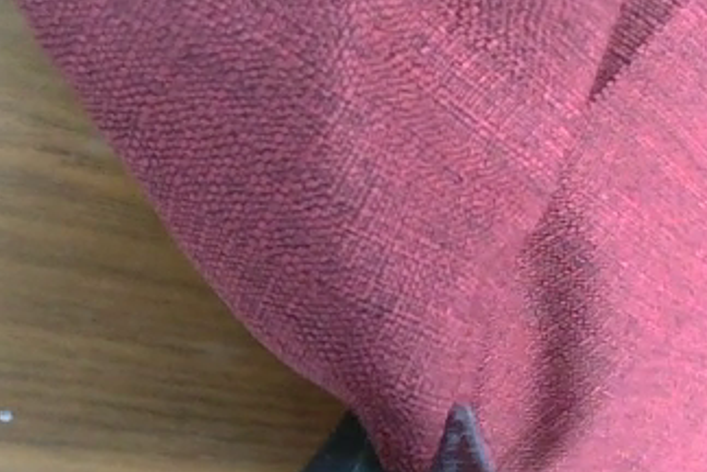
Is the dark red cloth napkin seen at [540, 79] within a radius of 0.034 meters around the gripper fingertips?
no

